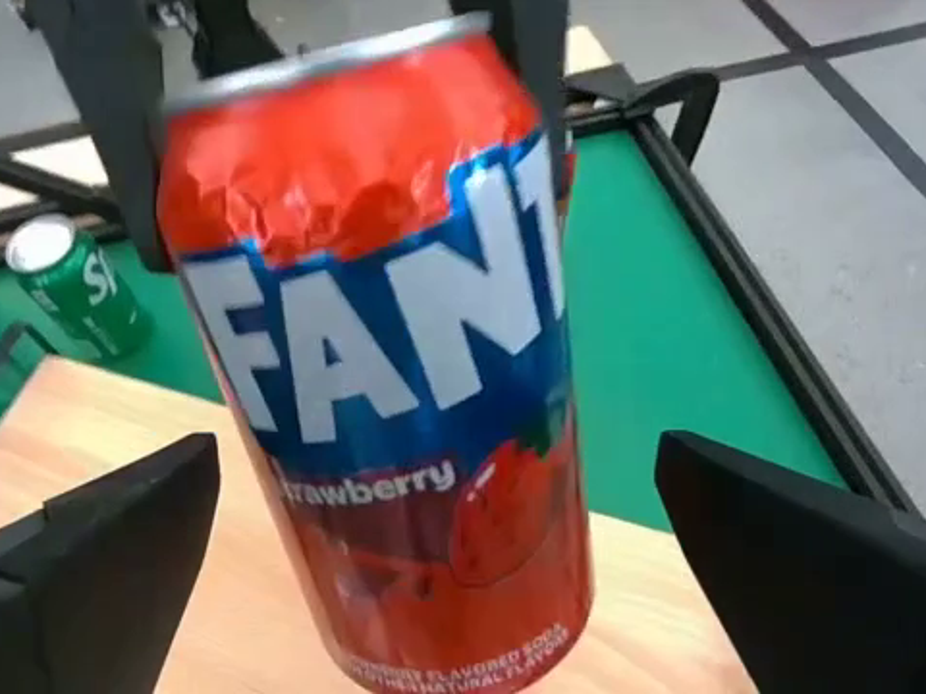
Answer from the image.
If the green can located at [70, 280] and the red can located at [357, 203] traded places, would the red can located at [357, 203] end up to the right or left of the green can located at [70, 280]?
left

At a constant speed, which of the red can located at [357, 203] or the green can located at [70, 280] would the camera reach sooner if heading straight for it?
the red can

If the camera moved only as far as the green can located at [70, 280] is away, would it still fall short of the red can located at [357, 203]?
no

On which side of the green can located at [70, 280], left or right as the camera sees it, should a brace go so it doesn't tip when the gripper pulls it sideways?
right

